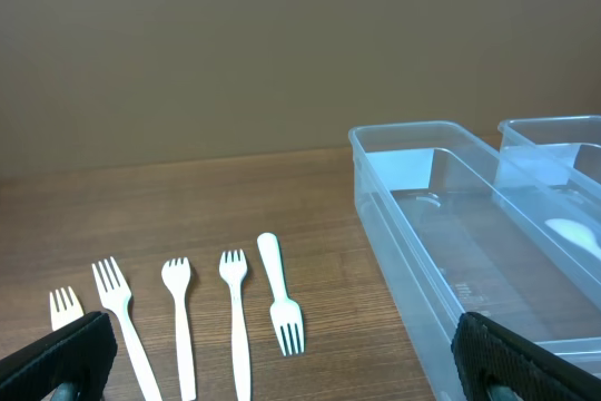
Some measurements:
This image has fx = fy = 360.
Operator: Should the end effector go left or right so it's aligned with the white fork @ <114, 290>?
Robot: Left.
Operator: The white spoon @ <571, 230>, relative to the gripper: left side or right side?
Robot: Right.
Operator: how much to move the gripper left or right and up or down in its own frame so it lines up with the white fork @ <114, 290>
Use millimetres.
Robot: 171 millimetres to the left; 163 millimetres down.
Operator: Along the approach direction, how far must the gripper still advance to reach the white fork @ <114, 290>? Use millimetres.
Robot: 211 millimetres.
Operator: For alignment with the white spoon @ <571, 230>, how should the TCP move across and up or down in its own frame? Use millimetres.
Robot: 260 millimetres to the right; 94 millimetres down.
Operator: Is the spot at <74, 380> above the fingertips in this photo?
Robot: No.
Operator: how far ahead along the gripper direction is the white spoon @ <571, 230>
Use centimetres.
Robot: 21.1 centimetres.
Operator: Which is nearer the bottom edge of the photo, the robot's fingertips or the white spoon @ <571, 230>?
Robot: The robot's fingertips.
